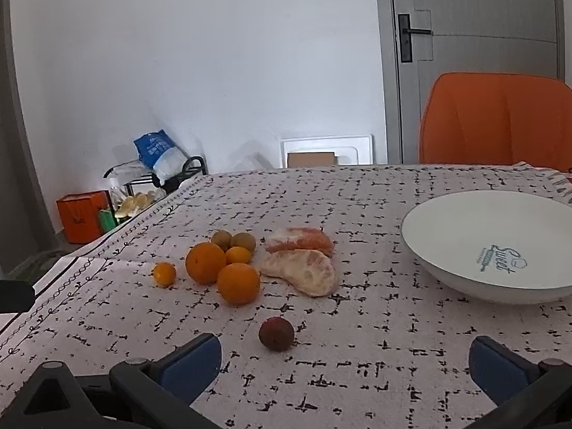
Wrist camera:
direction to move the small dark red fruit located at (275,332) to reach the plate located at (495,245), left or right: right
direction to move the small citrus located at (206,259) to reach the plate located at (495,245), left or right: right
Sliding the small dark red fruit located at (275,332) over to the small citrus located at (206,259) would move it in the image in this vertical direction: up.
Sliding the plate located at (495,245) over to the small dark red fruit located at (275,332) would move it in the image in this vertical direction: down.
